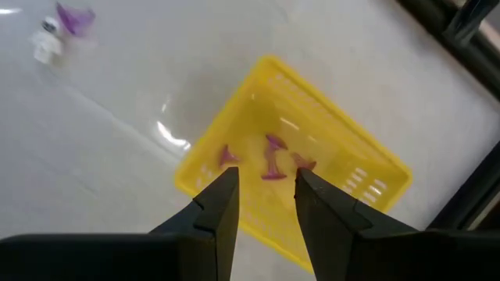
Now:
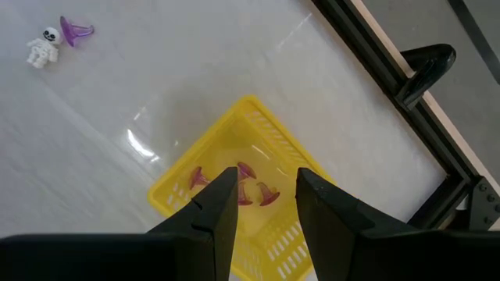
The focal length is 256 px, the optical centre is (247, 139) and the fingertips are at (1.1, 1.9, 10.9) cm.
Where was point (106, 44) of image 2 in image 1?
[109, 28]
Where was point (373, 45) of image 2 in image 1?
out of view
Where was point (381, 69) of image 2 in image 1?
[423, 3]
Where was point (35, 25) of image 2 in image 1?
[33, 18]
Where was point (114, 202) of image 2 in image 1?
[146, 190]
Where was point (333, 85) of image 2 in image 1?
[365, 33]
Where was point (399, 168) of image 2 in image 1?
[452, 118]
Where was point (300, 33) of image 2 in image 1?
out of view
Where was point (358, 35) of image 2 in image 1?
out of view
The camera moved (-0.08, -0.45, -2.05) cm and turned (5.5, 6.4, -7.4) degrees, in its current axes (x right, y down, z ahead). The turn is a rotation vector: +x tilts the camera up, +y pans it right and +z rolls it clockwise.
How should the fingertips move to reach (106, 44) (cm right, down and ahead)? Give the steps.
In image 1: (109, 28)
Lens distortion: small
With the camera's turn undone = (109, 28) rotated by (-5.5, -6.4, 7.4) degrees = (91, 31)
Disparity in x = 91 - 106 = -15 px
Pixels from centre = 91 - 247 = -156 px
Depth = (focal length * move right - pixels from centre * move ahead) / disparity = (256 * (-0.08) - (-156) * (-2.05)) / (-15) = (-20.48 - 319.8) / (-15) = -340.28 / (-15) = 22.7 cm
Right of the camera ≈ -12.7 cm
Down from the camera ≈ -8.5 cm
Offset = (right, down, depth) - fingertips = (-12.7, -8.5, 22.7) - (1.1, 1.9, 10.9) = (-13.8, -10.4, 11.8) cm
Would closing now pinch that exact spot? no
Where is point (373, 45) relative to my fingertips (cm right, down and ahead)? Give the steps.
In image 1: out of view, so can't triangulate
Estimated depth ≈ 25.4 cm
Right of the camera ≈ 12.7 cm
Down from the camera ≈ -9.4 cm
Offset = (right, down, depth) - fingertips = (12.7, -9.4, 25.4) - (1.1, 1.9, 10.9) = (11.6, -11.3, 14.5) cm
Would closing now pinch that exact spot? no
